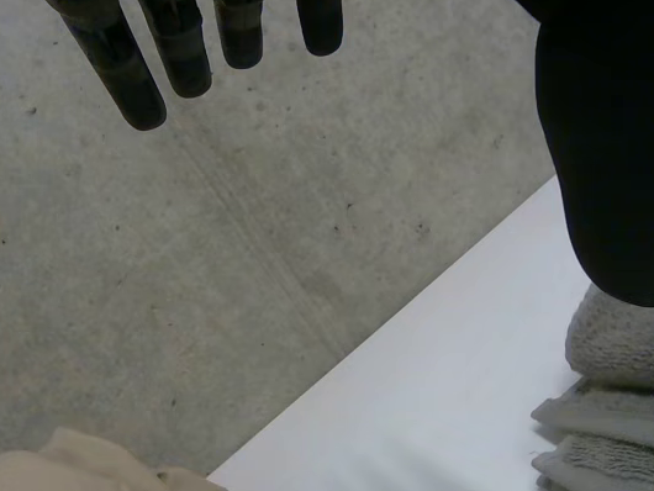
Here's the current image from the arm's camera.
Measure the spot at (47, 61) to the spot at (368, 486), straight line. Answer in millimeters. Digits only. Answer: 599
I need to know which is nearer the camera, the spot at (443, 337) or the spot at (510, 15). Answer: spot at (443, 337)
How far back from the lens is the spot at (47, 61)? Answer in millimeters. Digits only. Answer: 592
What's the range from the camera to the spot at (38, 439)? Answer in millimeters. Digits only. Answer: 561
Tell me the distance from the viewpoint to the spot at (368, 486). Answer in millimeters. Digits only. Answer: 376
